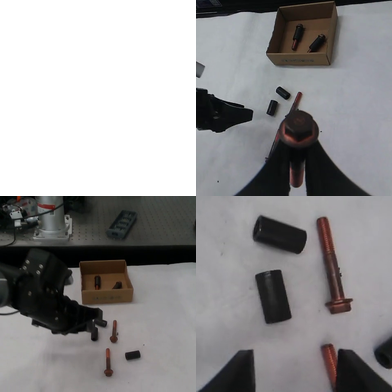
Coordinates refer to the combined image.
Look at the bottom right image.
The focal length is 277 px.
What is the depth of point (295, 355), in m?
0.185
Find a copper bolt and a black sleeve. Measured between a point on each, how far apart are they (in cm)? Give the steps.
Copper bolt: pixel (334, 266), depth: about 19.4 cm
Black sleeve: pixel (273, 296), depth: about 17.0 cm
Gap across the image: about 4.6 cm
Depth gap = 19.4 - 17.0 = 2.4 cm
Straight-line distance = sqrt(gap across the image^2 + depth gap^2) = sqrt(4.6^2 + 2.4^2) = 5.2 cm
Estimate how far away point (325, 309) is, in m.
0.198
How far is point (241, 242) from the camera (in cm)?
17.8
